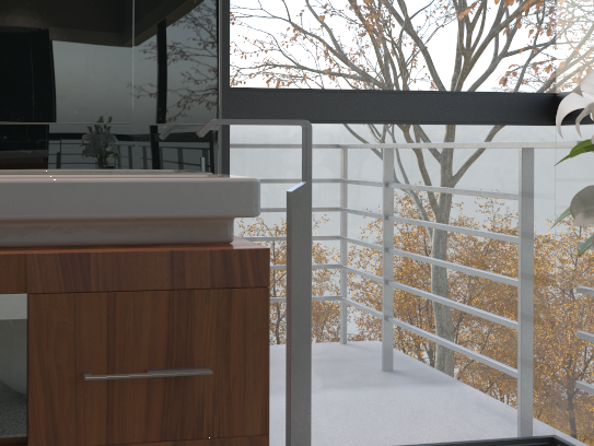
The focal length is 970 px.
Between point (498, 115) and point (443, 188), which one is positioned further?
point (443, 188)

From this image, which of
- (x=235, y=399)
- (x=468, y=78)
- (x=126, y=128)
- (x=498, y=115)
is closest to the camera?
(x=235, y=399)

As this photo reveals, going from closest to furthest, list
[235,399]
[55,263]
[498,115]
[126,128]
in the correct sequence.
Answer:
[55,263] → [235,399] → [126,128] → [498,115]

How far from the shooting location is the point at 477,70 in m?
5.43

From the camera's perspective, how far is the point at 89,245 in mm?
2078

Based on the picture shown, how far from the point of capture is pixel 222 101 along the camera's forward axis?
99.3 inches

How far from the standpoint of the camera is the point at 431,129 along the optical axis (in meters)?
5.29

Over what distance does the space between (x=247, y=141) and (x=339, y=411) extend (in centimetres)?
324

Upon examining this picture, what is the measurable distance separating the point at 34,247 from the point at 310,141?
686 mm

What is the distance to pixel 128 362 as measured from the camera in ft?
6.60

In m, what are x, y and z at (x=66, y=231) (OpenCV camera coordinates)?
(-0.50, 0.02, 2.06)

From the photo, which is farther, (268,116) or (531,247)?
(531,247)

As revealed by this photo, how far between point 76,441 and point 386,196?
6.52m

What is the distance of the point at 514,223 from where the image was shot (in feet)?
17.5

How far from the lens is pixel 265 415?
211cm

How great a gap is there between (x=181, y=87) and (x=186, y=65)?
0.06m

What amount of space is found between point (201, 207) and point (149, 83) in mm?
502

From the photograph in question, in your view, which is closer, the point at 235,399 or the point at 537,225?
the point at 235,399

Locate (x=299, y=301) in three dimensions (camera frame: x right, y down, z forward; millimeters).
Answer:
(4, 183, 2307)

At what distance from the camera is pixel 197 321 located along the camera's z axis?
80.6 inches

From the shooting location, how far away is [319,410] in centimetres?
748

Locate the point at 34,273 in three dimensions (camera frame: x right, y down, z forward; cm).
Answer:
(-53, 10, 194)

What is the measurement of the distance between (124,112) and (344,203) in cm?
622
